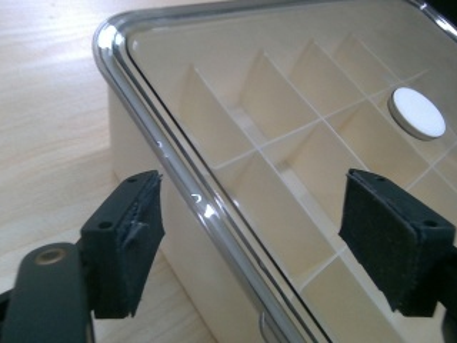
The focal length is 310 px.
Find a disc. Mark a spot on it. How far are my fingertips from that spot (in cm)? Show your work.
Where the fingertips would meet: pixel (249, 192), depth ≈ 11.4 cm
Disc: pixel (417, 112), depth ≈ 17.3 cm
Forward = object depth - fingertip depth = 17.3 - 11.4 = 5.9 cm
Right of the fingertips ≈ 10.0 cm
Down from the fingertips ≈ -4.1 cm
Total distance = √(forward² + right² + down²) = √(5.9² + 10.0² + (-4.1)²) = 12.3 cm
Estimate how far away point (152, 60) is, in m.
0.15
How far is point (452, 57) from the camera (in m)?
0.26
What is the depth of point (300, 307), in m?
0.09
